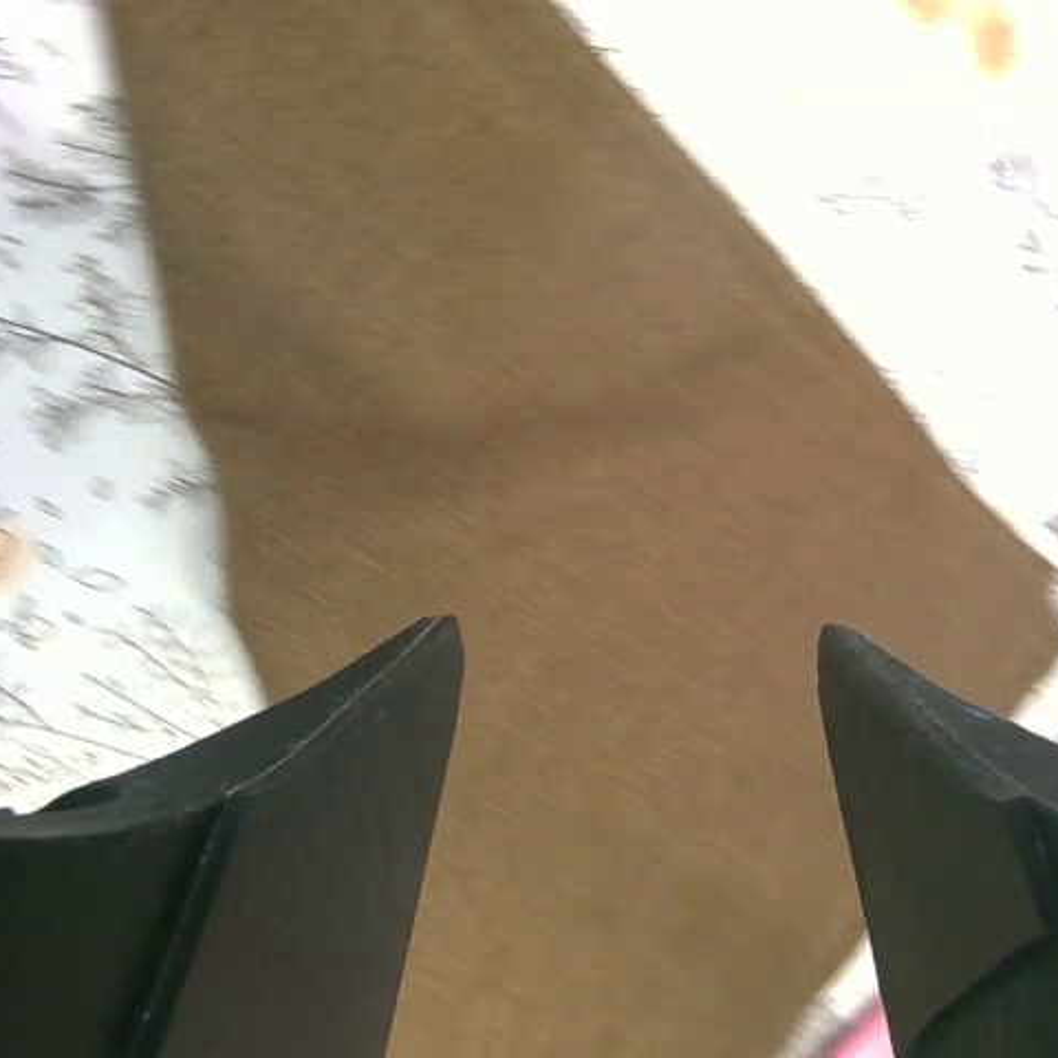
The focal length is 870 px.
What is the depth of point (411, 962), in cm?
28.8
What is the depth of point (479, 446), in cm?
26.0
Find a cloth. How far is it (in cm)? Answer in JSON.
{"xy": [512, 386], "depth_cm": 26.1}
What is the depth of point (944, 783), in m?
0.086
